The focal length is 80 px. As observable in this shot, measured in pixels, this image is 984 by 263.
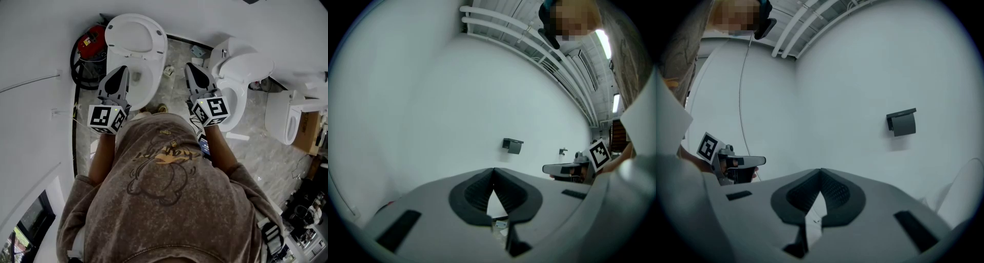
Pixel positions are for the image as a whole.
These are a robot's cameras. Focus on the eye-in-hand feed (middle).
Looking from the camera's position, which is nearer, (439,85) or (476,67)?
(439,85)

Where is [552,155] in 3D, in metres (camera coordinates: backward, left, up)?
(-0.979, -0.941, -0.392)

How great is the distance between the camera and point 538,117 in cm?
92.5

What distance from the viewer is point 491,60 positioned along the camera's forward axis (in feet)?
2.629

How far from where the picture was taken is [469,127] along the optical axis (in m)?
0.668

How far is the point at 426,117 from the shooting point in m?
0.557

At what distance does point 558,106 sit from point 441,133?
177.6 cm

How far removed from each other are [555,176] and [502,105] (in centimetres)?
73.6

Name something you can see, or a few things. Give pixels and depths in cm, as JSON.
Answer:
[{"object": "dark holder", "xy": [513, 145], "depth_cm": 67.1}]

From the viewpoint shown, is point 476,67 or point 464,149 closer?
point 464,149

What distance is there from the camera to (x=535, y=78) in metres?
1.012

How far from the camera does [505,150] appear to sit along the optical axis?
75.1 centimetres

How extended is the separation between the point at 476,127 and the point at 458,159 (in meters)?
0.319

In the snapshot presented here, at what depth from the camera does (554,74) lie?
1.134 m

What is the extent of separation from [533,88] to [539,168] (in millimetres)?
1104

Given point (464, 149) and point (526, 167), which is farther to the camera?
point (526, 167)

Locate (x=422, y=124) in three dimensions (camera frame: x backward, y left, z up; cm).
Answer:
(-54.2, 60.8, 5.1)

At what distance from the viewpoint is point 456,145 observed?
0.622 m
